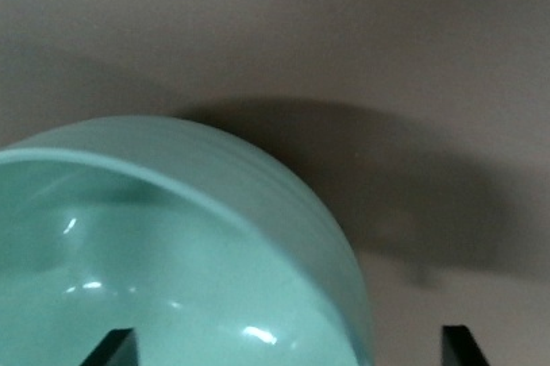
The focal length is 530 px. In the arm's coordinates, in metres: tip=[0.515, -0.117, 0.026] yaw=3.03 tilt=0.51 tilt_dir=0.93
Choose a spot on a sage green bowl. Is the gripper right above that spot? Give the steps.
Sage green bowl: pixel (158, 226)
Spot straight below the gripper: (310, 285)
Offset right in the picture ≈ -0.059 m
Offset up in the picture ≈ 0.011 m
Picture right, in the arm's axes = (cos(yaw), sin(yaw)) = (cos(3.03), sin(3.03)) = (-0.994, 0.111)
Picture up, in the arm's axes = (-sin(yaw), cos(yaw)) = (-0.111, -0.994)
Move = offset right × picture right + offset up × picture up = -0.059 × (-0.994, 0.111) + 0.011 × (-0.111, -0.994) = (0.057, -0.017) m
Goal = tip + move = (0.515, -0.117) + (0.057, -0.017) = (0.572, -0.134) m
Distance to move = √(0.057² + (-0.017)²) = 0.059 m
Lined up (within 0.02 m)? 0.059 ≥ 0.02, so no
